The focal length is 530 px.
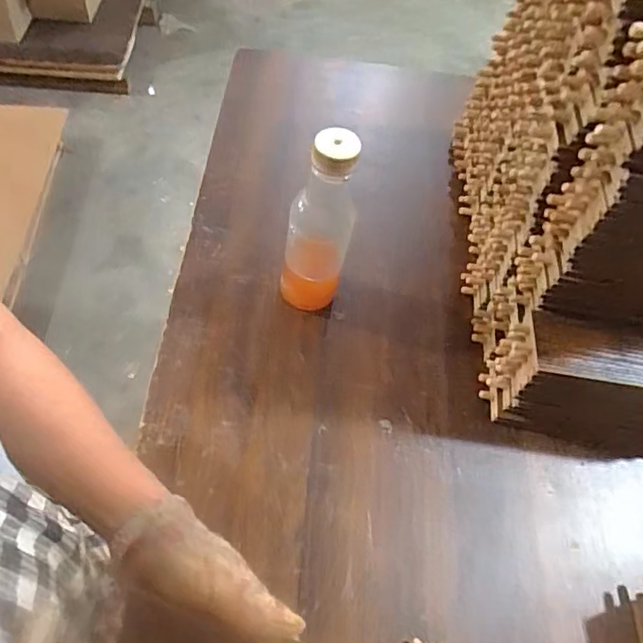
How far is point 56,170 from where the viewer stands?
5.920ft

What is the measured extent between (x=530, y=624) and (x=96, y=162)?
1.819m

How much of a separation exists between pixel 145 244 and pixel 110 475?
1.407m

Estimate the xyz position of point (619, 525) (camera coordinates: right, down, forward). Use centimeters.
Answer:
(27.4, 19.0, 51.2)

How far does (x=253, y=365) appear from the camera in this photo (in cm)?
55.2

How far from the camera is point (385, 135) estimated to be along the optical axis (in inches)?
30.42

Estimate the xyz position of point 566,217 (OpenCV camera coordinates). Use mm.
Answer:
(198, -84, 456)

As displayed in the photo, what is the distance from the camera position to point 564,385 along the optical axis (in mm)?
490

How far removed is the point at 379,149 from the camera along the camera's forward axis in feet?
2.499

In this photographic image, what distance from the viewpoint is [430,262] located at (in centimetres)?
65.4

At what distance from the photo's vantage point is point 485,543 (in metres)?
0.490

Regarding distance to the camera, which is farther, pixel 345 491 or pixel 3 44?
pixel 3 44

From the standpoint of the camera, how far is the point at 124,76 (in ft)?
6.484

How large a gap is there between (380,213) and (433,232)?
0.071 meters

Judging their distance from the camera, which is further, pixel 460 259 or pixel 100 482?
pixel 460 259

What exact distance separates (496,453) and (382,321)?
0.180 m

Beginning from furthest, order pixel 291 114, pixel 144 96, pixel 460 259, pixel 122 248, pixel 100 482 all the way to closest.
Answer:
pixel 144 96 → pixel 122 248 → pixel 291 114 → pixel 460 259 → pixel 100 482

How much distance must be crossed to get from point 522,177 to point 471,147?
20.5 cm

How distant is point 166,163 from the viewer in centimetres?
178.1

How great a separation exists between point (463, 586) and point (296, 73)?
723 millimetres

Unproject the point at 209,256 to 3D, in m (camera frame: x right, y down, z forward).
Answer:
(-0.134, -0.077, 0.615)

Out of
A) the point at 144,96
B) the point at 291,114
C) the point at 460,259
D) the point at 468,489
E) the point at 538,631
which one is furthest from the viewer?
the point at 144,96

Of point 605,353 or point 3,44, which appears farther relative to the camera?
point 3,44
